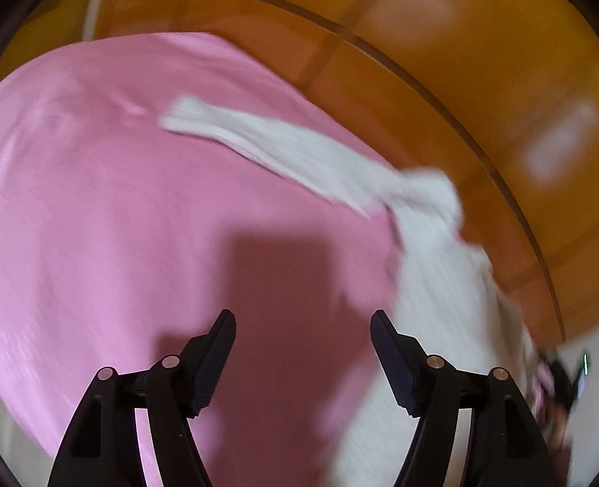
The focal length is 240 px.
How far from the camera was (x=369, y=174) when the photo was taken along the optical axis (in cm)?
27.3

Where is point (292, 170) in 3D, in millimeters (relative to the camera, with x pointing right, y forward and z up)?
(-6, 205, 64)

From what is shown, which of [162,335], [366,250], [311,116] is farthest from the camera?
[311,116]

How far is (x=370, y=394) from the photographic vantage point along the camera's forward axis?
13.9cm

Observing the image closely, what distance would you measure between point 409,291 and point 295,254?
4.69 inches

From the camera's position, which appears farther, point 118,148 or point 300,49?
point 300,49

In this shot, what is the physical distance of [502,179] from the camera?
0.346 meters

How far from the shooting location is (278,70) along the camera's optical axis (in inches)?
14.63

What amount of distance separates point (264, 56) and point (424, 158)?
36.7 centimetres

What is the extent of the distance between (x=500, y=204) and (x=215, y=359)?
0.582 meters

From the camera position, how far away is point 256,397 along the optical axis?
0.109 m

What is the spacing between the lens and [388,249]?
0.222m

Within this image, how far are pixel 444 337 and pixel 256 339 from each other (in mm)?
195

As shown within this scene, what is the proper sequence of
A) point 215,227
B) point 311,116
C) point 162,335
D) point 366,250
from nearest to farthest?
1. point 162,335
2. point 215,227
3. point 366,250
4. point 311,116

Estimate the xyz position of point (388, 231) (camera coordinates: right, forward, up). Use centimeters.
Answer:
(9.1, 23.7, 1.3)

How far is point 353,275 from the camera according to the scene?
184mm

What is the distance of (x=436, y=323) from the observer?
0.680 ft

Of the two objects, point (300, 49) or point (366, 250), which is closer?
point (366, 250)

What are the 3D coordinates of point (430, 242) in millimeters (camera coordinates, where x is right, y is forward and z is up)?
(154, 254, 2)

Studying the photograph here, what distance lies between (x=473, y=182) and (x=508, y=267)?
0.978 feet

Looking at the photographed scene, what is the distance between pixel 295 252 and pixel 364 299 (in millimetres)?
64

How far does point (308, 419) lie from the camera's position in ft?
0.369

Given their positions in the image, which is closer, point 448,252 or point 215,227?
point 215,227
